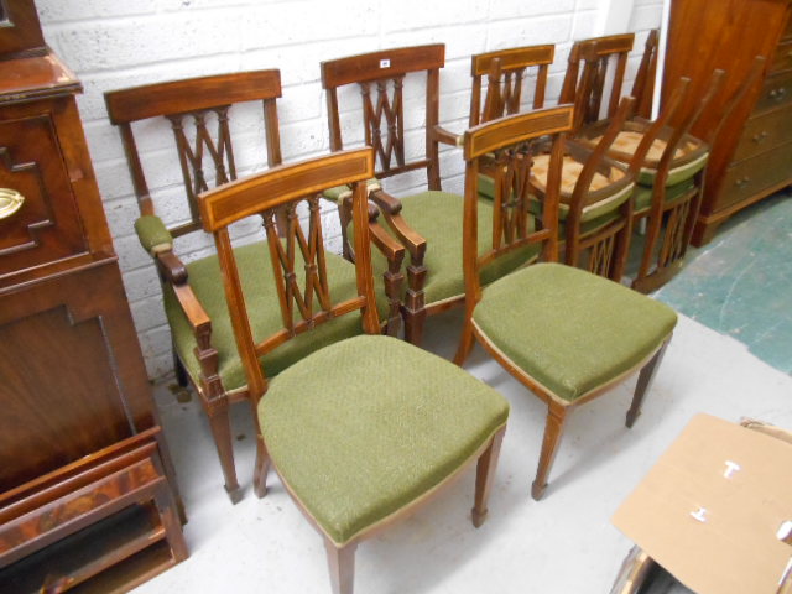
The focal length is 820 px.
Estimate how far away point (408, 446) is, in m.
1.552
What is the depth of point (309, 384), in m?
1.675
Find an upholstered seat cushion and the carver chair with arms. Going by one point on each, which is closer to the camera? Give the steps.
Upholstered seat cushion: at (373, 430), depth ≈ 157.2 cm
Carver chair with arms: at (183, 229), depth ≈ 197.0 cm
Depths: 157.2 < 197.0
Closer to the camera: upholstered seat cushion
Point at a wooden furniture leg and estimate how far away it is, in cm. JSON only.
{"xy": [485, 478], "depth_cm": 177.1}
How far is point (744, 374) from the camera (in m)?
2.328
